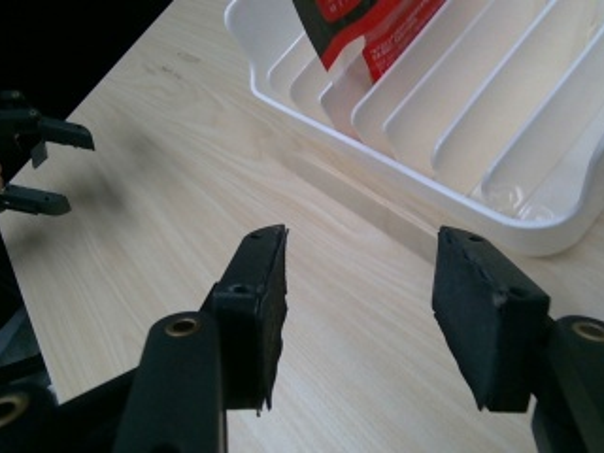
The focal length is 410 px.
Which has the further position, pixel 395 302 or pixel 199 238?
pixel 199 238

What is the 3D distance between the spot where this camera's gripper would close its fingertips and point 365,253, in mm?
132

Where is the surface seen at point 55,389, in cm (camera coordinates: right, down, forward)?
(-18.9, 12.5, 32.2)

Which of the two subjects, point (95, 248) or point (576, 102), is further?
point (95, 248)

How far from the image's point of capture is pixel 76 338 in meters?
0.34

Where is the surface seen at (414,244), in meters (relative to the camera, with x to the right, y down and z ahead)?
(0.063, 0.010, 0.229)

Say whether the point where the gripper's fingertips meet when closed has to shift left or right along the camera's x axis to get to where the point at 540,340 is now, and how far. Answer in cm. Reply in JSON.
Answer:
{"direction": "right", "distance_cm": 2.7}

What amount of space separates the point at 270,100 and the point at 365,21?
90mm

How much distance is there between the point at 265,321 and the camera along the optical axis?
0.07 metres

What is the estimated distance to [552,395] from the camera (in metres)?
0.06

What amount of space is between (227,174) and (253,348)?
27.4cm

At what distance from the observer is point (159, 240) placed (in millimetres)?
341

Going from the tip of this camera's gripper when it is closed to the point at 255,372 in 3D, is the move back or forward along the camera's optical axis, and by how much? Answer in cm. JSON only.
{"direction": "back", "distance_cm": 3.7}

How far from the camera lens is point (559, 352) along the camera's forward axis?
6.2 cm

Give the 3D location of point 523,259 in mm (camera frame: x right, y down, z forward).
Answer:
(109, 16, 196)

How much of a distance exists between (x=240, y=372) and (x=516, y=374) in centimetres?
4.9

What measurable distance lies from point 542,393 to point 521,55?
0.17 meters

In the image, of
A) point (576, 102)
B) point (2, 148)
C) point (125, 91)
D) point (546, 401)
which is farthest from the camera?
point (125, 91)

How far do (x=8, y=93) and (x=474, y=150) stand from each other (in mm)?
363

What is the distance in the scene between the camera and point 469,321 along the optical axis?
3.14 inches

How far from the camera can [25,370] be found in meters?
1.23

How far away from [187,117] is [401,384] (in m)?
0.32

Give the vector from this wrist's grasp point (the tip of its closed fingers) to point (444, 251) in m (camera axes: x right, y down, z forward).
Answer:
(0.019, -0.001, -0.019)

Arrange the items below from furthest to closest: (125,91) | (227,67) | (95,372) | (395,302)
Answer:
(125,91)
(227,67)
(95,372)
(395,302)

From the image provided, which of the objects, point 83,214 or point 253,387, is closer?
point 253,387

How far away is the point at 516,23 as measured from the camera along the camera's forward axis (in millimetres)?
214

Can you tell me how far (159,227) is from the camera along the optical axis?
13.74 inches
